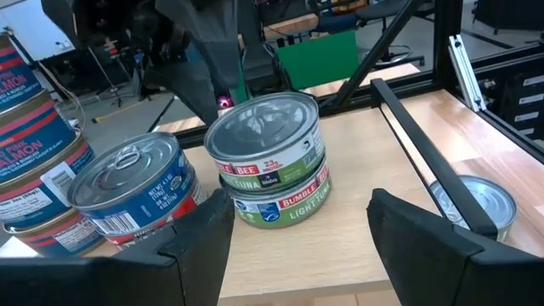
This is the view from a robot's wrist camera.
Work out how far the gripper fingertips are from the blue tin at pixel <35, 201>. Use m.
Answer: 0.205
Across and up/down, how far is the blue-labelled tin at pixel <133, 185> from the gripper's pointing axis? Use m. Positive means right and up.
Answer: (-0.104, -0.025)
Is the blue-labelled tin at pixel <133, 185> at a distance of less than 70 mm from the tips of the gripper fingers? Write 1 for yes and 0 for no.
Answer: 0
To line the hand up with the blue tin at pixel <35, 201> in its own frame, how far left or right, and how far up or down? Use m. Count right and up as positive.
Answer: (-0.185, -0.044)
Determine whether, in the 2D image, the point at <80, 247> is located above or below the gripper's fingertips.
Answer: below
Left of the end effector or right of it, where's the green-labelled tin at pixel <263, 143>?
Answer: left
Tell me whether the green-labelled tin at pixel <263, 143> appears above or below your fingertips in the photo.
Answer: above
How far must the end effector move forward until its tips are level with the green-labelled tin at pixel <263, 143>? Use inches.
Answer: 2.8
